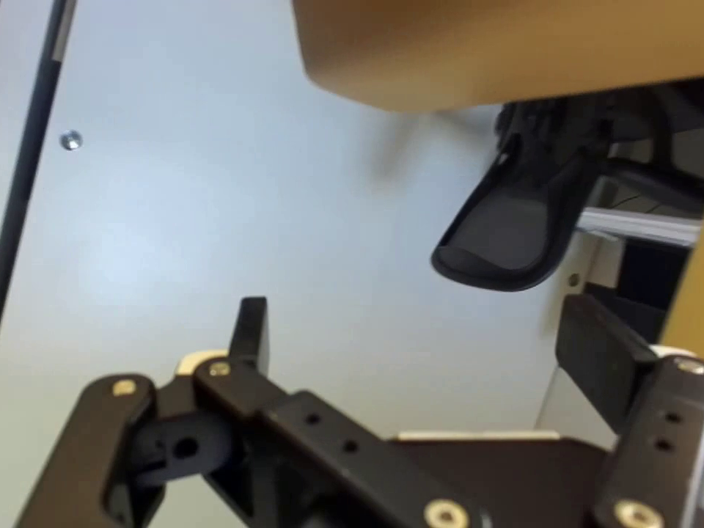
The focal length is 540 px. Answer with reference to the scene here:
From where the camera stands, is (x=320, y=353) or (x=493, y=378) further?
(x=493, y=378)

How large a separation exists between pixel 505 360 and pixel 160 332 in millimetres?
1520

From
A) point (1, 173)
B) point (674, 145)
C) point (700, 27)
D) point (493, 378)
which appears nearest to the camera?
point (700, 27)

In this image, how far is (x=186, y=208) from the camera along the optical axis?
1706 millimetres

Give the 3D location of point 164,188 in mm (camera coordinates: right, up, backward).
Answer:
(-594, 238, -1667)

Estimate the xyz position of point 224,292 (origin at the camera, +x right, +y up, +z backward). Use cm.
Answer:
(-43.6, -9.9, -181.5)

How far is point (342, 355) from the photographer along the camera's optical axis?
2.077 metres

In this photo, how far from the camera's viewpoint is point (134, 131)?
5.258 ft

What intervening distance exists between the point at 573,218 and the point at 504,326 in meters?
1.323

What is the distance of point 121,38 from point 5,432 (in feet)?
4.115

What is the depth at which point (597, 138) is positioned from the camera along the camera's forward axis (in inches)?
46.46

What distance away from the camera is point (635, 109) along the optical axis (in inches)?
44.36

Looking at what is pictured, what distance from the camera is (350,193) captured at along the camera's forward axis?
1956mm

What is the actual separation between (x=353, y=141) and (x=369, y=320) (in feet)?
2.237

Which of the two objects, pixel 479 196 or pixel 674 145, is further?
pixel 479 196

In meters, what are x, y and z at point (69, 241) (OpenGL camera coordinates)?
(-0.859, 0.068, -1.581)

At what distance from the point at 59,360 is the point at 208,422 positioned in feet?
5.837

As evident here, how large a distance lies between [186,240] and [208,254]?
88mm

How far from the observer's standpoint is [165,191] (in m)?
1.668

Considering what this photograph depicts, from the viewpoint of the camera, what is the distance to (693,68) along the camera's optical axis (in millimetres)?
279

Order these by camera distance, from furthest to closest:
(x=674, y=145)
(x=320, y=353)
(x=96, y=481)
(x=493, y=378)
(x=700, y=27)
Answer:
(x=493, y=378) → (x=320, y=353) → (x=674, y=145) → (x=700, y=27) → (x=96, y=481)

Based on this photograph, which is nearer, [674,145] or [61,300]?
[674,145]

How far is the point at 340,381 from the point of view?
2.089 meters
